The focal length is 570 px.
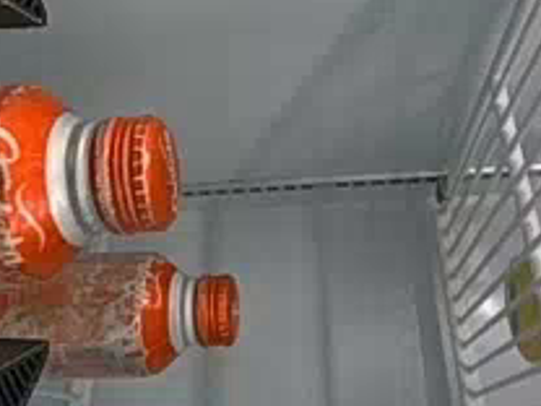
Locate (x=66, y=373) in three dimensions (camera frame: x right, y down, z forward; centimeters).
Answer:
(-10.5, 8.7, 28.8)

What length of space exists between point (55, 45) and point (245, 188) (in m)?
0.20

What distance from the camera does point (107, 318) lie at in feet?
0.90

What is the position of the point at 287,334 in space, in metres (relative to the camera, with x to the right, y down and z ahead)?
(0.013, 0.104, 0.454)

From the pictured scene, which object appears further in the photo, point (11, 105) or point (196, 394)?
point (196, 394)

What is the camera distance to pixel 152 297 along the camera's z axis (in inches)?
10.96

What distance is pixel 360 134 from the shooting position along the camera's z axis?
388 mm

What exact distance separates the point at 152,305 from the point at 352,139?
190 millimetres

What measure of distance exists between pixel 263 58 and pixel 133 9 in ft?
0.25

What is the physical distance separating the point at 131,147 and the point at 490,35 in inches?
8.59

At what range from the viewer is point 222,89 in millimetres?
337

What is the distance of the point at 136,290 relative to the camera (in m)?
0.28

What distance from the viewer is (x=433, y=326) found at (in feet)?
1.47

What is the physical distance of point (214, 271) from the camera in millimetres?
475

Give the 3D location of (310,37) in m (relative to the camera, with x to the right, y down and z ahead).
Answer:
(0.021, -0.087, 0.296)

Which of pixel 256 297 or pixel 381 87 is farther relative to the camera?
pixel 256 297

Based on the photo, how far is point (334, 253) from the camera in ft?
1.55

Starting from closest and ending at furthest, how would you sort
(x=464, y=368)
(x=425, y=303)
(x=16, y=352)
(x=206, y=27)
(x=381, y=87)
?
(x=16, y=352) < (x=206, y=27) < (x=381, y=87) < (x=464, y=368) < (x=425, y=303)

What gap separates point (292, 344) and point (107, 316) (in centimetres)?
20.8

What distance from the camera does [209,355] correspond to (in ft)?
1.49

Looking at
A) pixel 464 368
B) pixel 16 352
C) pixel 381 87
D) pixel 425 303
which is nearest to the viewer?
pixel 16 352

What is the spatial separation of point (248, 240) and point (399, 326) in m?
0.14
